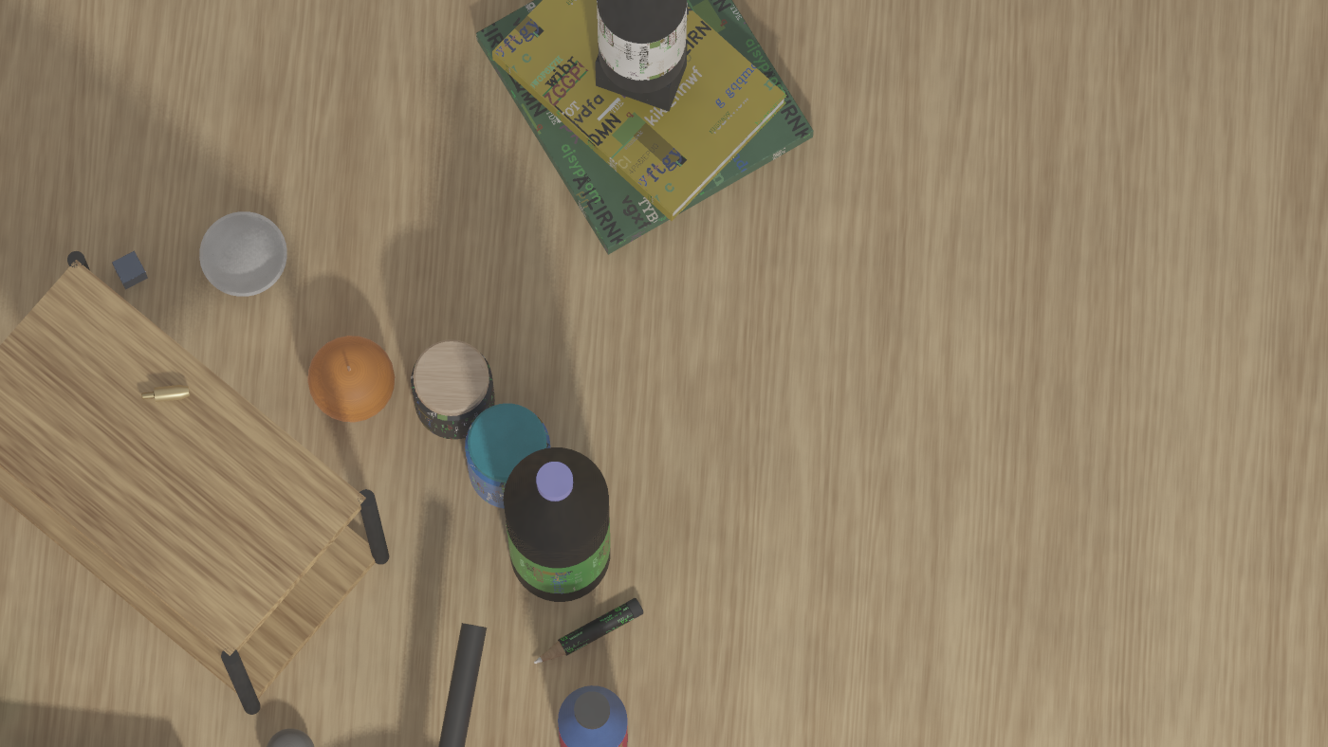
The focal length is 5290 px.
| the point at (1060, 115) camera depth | 4.7 meters. |
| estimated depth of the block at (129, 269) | 4.7 meters. |
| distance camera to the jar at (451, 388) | 4.6 meters. |
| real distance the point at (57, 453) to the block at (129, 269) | 0.3 meters. |
